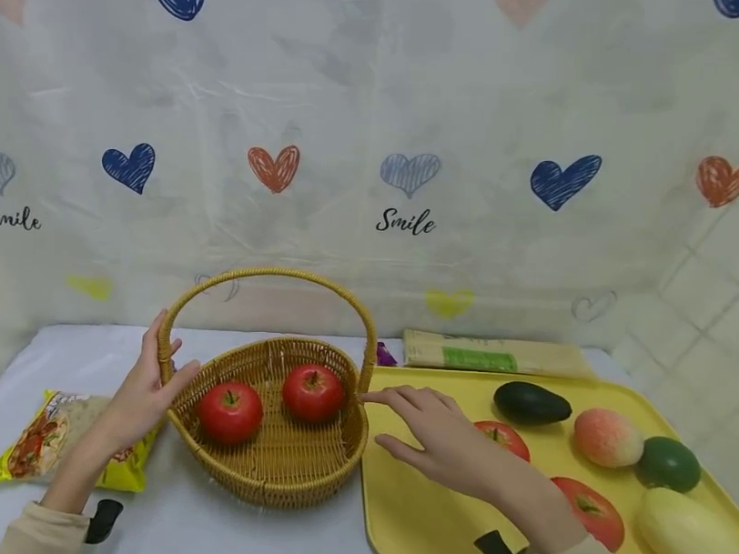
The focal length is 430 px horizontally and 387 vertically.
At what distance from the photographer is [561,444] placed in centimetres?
65.1

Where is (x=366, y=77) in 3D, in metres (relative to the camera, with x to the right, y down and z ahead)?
(-0.004, -0.282, 0.545)

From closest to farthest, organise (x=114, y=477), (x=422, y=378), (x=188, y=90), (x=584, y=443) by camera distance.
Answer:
(x=114, y=477) → (x=188, y=90) → (x=584, y=443) → (x=422, y=378)

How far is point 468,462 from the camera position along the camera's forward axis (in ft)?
1.394

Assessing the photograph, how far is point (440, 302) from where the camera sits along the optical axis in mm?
757

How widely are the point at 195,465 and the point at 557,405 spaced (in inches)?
18.99

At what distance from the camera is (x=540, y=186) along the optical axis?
2.124 ft

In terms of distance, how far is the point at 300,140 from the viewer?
591mm

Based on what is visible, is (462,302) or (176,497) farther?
(462,302)

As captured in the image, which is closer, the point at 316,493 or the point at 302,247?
the point at 316,493

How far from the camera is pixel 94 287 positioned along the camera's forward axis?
0.664 m

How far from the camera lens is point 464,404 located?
26.86 inches

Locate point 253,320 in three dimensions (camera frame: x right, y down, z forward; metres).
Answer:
(-0.213, 0.090, 0.773)

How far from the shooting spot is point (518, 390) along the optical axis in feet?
2.153

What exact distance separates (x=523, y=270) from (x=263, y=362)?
0.429m

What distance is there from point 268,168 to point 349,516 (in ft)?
1.666

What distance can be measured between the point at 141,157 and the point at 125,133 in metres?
0.042

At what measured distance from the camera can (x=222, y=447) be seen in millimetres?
549

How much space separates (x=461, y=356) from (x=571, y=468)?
0.207 meters

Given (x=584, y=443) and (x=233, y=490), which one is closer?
(x=233, y=490)

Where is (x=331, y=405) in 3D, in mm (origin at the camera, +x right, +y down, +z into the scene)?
(-53, 194, 590)

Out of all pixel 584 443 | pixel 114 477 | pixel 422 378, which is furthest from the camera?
pixel 422 378

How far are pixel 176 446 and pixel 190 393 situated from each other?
76mm
